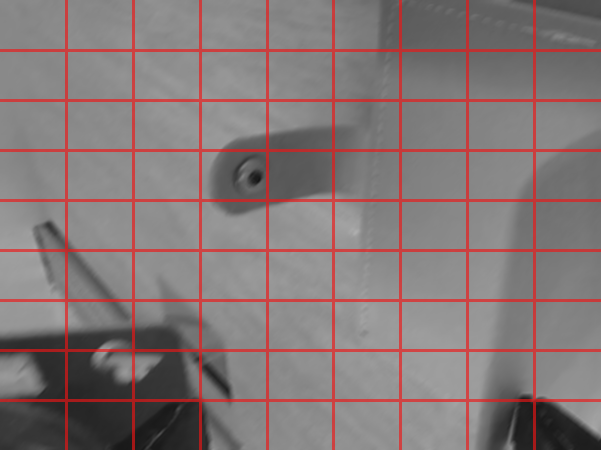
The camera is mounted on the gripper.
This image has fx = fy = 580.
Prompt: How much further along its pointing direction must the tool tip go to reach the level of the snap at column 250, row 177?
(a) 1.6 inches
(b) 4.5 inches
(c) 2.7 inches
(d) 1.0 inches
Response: c

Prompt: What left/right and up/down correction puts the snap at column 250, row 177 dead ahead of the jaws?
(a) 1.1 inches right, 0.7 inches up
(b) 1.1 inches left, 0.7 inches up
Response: b

